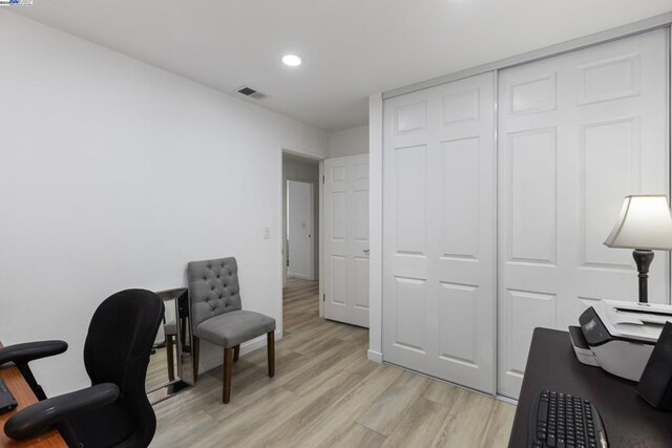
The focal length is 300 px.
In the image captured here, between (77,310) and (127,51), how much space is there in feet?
5.84

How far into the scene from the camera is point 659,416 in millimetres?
807

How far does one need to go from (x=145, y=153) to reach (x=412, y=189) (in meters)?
2.14

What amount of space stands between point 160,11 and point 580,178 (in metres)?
2.77

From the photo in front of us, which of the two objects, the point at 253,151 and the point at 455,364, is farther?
the point at 253,151

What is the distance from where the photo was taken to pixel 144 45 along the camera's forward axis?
2.06 meters

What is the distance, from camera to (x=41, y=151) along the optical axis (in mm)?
1810

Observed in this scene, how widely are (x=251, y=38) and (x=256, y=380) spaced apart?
8.43ft

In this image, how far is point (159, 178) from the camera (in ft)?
7.72

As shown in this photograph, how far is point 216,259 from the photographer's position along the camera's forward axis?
8.91 feet

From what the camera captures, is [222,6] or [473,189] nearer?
[222,6]

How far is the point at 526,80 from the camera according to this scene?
218 cm

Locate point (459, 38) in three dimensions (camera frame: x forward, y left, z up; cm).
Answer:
(198, -80, 121)

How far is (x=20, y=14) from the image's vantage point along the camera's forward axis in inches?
68.1

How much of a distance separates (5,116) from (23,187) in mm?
393

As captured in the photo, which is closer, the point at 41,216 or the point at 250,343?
the point at 41,216

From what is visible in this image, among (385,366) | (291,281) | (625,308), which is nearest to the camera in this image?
(625,308)

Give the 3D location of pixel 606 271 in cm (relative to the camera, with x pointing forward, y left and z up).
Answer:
(191, -170, -30)

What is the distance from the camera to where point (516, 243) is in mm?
2213

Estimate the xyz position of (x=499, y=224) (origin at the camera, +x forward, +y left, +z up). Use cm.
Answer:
(228, -122, 0)

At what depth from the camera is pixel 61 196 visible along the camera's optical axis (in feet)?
6.17

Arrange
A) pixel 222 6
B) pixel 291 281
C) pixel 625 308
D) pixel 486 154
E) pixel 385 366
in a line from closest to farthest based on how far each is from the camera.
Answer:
pixel 625 308 → pixel 222 6 → pixel 486 154 → pixel 385 366 → pixel 291 281

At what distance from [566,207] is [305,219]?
4958 mm
